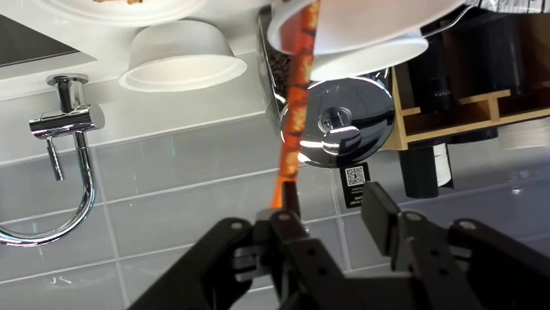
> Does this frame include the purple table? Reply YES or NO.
NO
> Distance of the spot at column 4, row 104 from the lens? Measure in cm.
about 51.4cm
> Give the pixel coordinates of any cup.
column 378, row 26
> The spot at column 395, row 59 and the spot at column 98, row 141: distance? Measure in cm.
about 47.6cm
